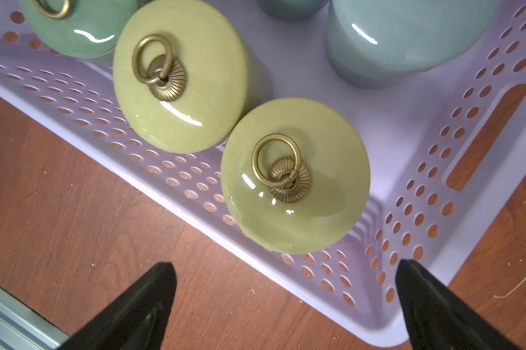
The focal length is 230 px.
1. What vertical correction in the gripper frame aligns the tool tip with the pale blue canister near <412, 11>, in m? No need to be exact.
up: 0.09 meters
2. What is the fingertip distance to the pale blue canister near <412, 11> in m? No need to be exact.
0.12 meters
